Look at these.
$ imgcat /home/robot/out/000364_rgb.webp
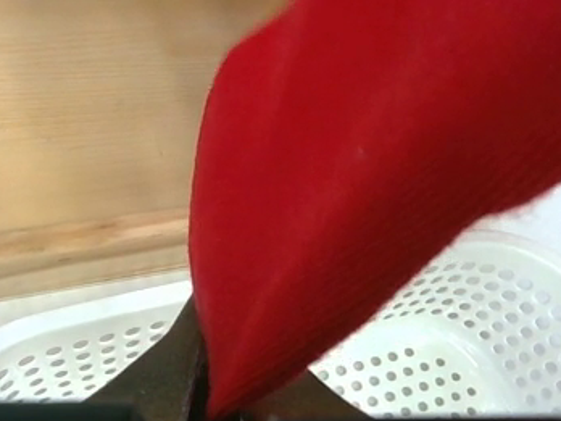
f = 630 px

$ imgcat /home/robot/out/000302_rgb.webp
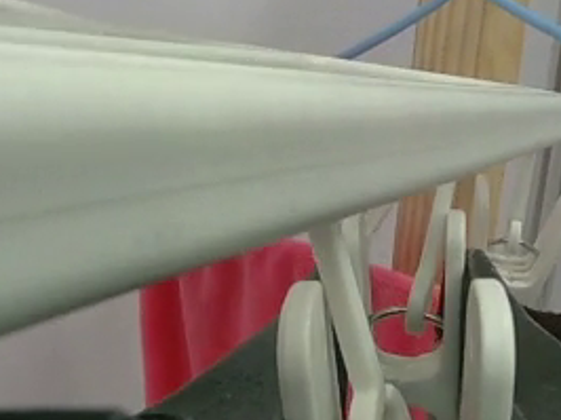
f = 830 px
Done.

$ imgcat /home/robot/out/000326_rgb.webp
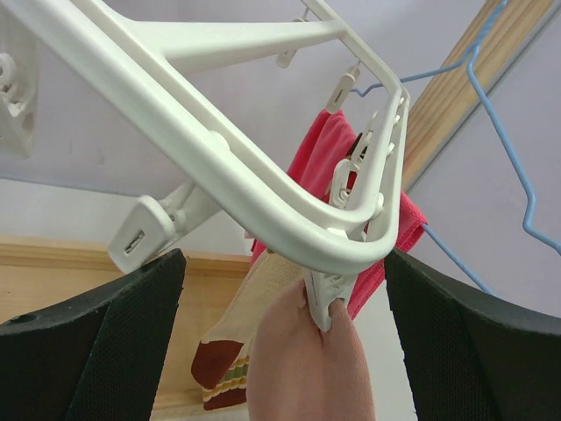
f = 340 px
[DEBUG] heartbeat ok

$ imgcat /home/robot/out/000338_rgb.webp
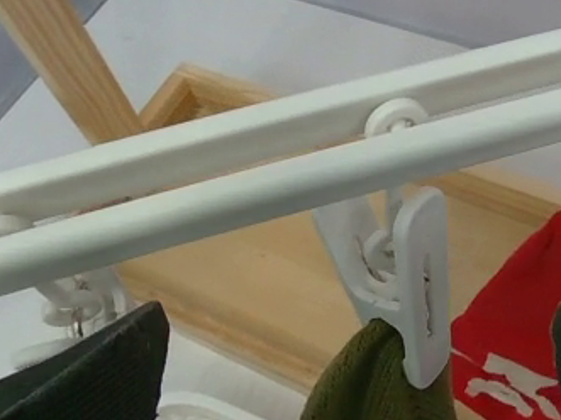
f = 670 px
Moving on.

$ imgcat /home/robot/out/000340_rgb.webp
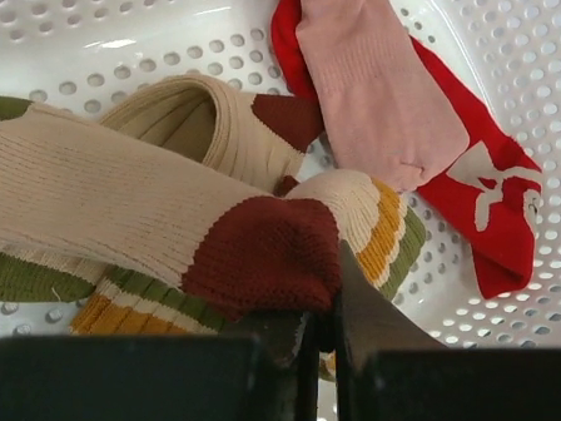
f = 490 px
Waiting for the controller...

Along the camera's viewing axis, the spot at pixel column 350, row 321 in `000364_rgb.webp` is 84 mm out.
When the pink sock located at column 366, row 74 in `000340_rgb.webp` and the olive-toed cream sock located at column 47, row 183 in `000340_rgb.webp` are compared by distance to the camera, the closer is the olive-toed cream sock.
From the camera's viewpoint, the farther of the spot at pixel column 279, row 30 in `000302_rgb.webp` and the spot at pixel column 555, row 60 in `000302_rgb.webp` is the spot at pixel column 555, row 60 in `000302_rgb.webp`.
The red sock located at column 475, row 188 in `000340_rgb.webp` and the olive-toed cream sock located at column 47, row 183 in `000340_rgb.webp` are 215 mm apart.
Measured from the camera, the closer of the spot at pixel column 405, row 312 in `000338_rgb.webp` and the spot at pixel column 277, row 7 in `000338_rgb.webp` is the spot at pixel column 405, row 312 in `000338_rgb.webp`.
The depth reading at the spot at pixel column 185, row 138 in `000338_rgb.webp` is 115 mm.
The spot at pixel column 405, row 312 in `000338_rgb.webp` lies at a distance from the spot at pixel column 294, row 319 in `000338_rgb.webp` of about 445 mm.
